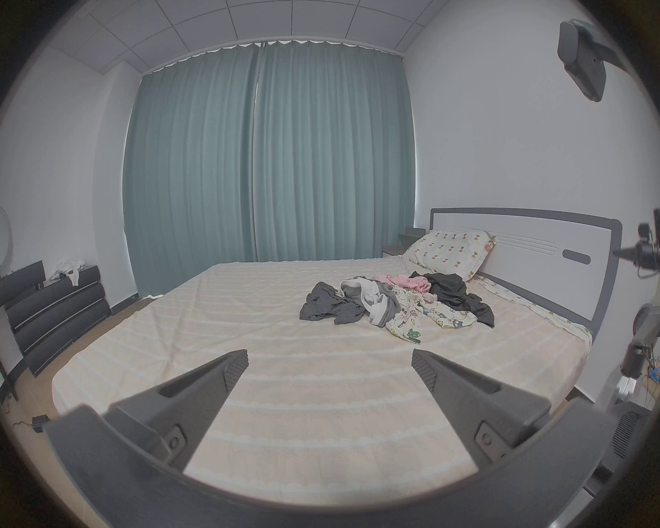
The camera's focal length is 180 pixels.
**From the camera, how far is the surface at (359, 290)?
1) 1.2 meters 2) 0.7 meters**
2

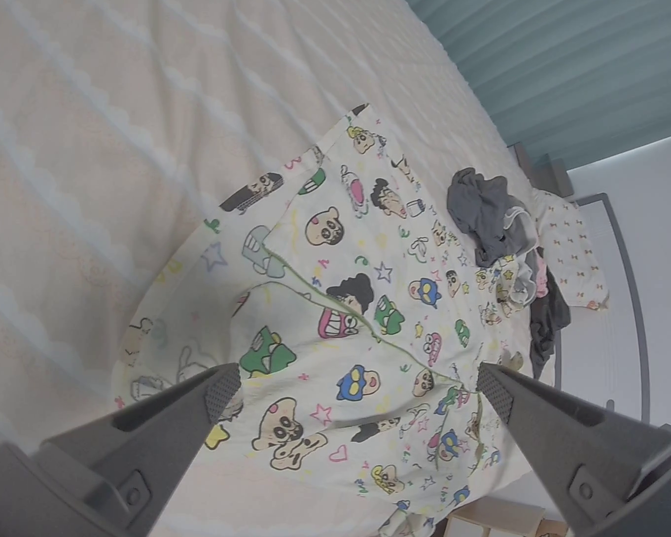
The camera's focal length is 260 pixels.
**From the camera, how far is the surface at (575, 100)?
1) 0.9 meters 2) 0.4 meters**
1

